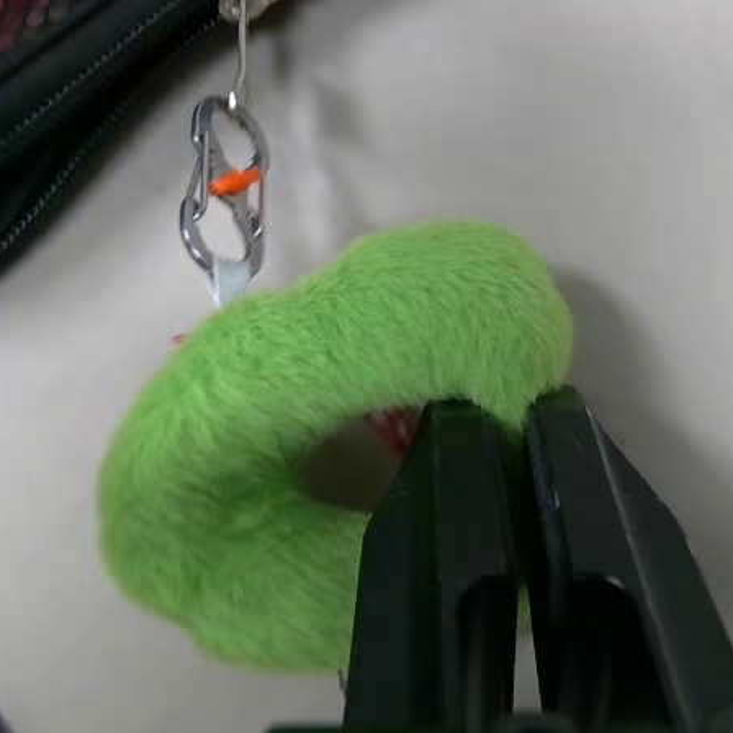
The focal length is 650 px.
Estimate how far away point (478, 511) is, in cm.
6.6
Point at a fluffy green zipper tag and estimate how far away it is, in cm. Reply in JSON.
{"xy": [341, 416], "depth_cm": 8.6}
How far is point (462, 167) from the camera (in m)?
0.122
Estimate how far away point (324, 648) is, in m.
0.086
